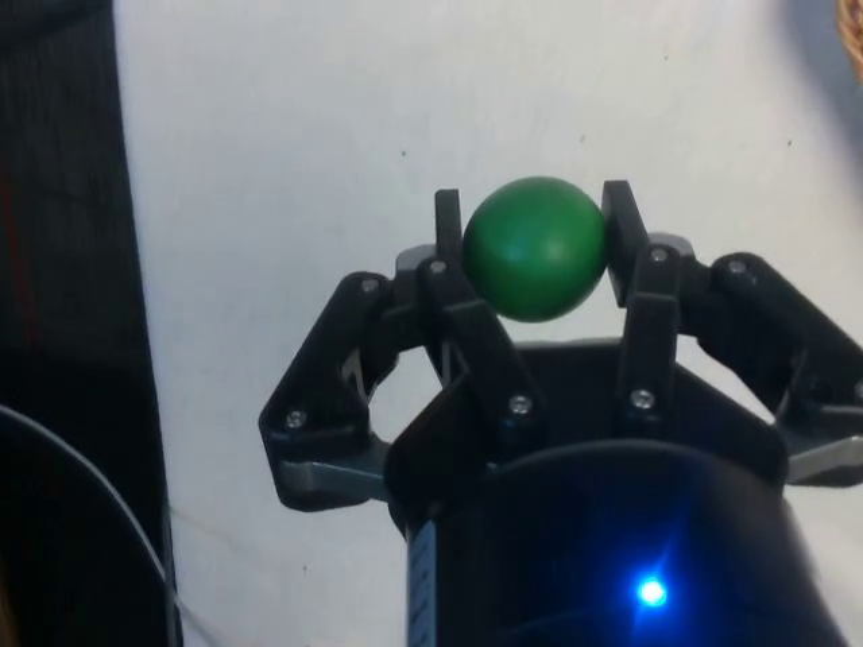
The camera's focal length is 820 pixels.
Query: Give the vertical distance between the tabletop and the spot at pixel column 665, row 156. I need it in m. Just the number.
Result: 0.000
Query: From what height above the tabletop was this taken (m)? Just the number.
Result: 0.515
